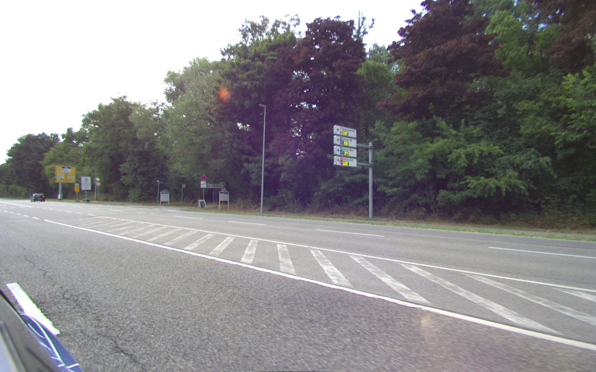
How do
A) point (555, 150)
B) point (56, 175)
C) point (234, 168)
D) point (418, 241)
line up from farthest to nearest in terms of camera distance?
1. point (56, 175)
2. point (234, 168)
3. point (555, 150)
4. point (418, 241)

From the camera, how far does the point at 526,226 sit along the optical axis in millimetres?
14659

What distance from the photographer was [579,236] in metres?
10.5

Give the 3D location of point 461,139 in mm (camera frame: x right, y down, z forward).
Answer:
(8548, -2231, 15718)

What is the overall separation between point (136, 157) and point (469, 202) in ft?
141

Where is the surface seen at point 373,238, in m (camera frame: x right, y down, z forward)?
(2.60, 1.68, 10.04)

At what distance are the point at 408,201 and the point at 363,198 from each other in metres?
4.09

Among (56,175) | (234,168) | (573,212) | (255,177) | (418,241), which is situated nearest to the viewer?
(418,241)

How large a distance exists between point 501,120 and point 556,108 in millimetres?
2524

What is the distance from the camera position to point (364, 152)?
20.6 m

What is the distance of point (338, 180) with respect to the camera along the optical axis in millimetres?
22681

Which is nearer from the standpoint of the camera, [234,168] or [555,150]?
[555,150]

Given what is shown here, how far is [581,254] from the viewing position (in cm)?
732

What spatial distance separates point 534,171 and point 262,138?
20316 mm

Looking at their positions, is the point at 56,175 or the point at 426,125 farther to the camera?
the point at 56,175

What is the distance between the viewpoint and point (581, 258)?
6.82m

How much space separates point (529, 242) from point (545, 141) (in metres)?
8.19

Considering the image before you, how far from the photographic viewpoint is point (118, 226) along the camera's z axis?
14547 millimetres

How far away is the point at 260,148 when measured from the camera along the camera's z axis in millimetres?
28655

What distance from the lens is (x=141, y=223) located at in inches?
618

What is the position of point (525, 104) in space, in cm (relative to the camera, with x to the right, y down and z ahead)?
(1092, -370, 1458)

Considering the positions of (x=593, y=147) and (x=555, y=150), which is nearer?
(x=593, y=147)

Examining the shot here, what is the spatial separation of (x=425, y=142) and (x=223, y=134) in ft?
59.7
